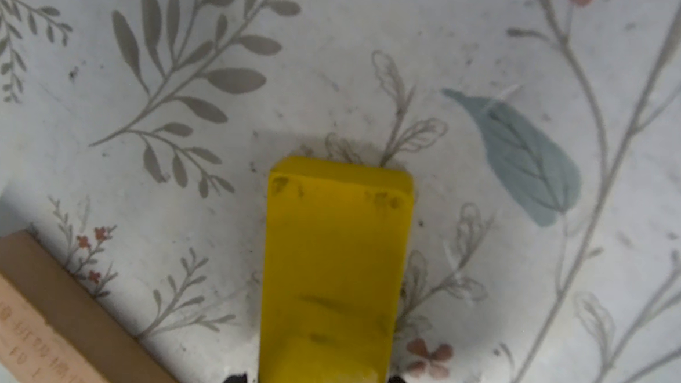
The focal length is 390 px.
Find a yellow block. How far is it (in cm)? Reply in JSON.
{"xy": [332, 271], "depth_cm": 8.2}
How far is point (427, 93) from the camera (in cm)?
8.3
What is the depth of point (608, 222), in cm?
8.2
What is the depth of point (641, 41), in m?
0.073
